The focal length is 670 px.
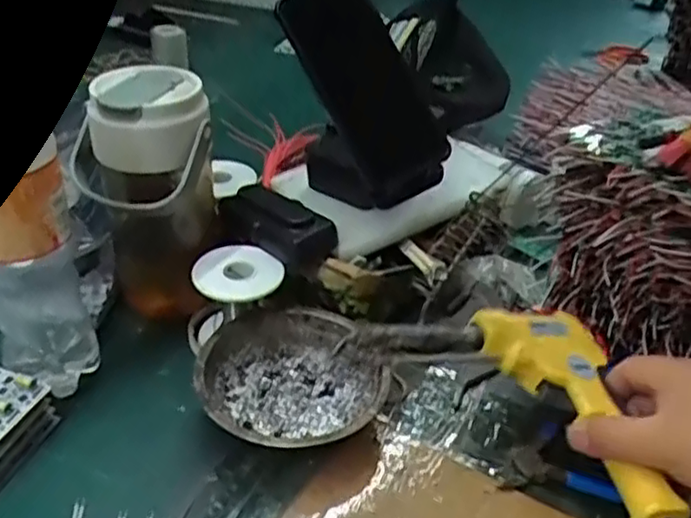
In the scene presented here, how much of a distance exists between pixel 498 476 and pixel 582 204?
218mm

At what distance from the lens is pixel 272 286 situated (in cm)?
48.3

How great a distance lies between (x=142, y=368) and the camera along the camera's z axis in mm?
500

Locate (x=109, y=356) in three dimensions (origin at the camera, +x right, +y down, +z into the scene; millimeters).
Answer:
(-178, 74, 505)

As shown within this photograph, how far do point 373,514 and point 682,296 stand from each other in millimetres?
260

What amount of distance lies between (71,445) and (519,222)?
0.459m

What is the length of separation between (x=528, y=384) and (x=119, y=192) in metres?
0.316

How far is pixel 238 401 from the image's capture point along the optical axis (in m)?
0.456

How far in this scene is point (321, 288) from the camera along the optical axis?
0.517 meters

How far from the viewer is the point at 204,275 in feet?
1.578

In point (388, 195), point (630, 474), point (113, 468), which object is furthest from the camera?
point (388, 195)

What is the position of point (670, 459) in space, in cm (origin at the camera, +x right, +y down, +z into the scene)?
(17.5, 10.7, 35.8)

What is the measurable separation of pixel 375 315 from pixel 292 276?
0.234 ft

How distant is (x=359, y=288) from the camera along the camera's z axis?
497 mm

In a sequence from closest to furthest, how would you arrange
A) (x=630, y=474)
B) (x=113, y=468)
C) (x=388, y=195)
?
(x=630, y=474)
(x=113, y=468)
(x=388, y=195)

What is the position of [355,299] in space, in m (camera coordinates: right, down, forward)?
(0.008, 0.031, 0.504)

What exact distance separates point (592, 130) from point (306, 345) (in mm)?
279

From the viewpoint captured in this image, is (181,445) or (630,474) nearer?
(630,474)

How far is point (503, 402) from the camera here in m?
0.484

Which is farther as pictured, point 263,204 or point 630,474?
point 263,204

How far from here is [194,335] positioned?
51.6cm

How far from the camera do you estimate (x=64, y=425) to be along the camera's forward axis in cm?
45.9

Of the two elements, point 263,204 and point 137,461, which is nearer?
point 137,461
